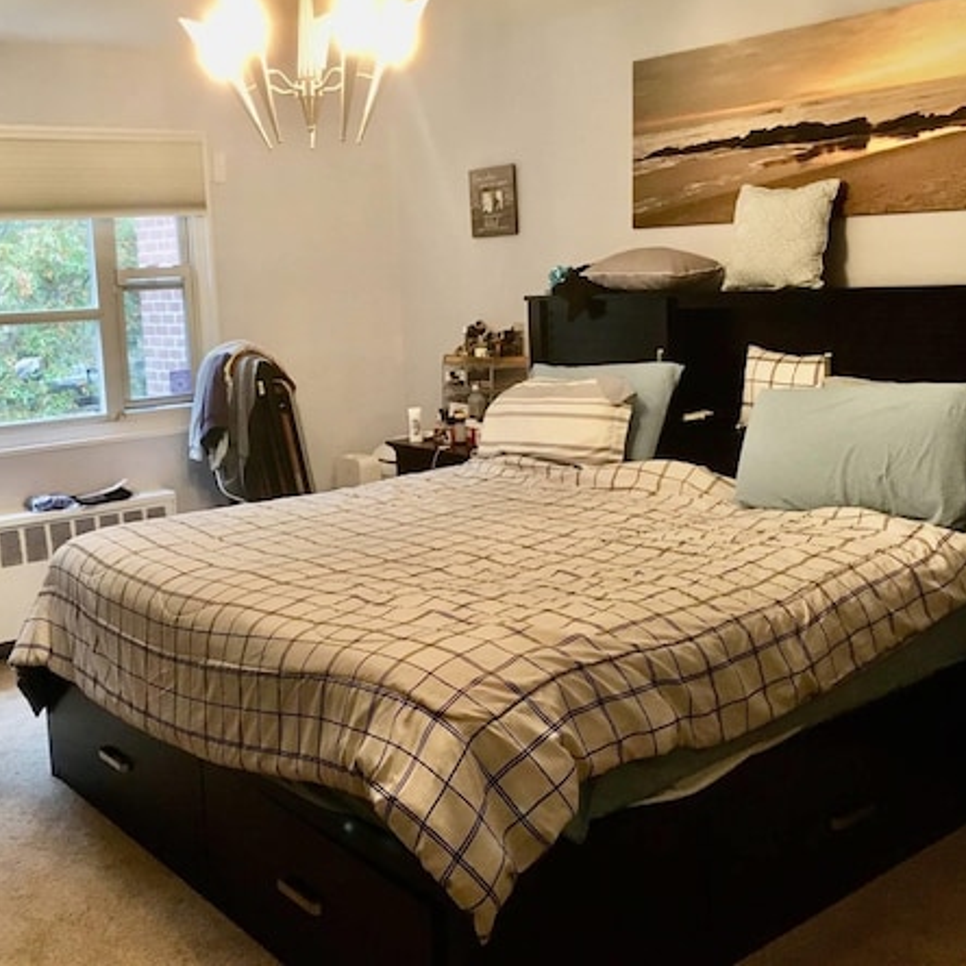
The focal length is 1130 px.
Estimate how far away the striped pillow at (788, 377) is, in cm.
347.5
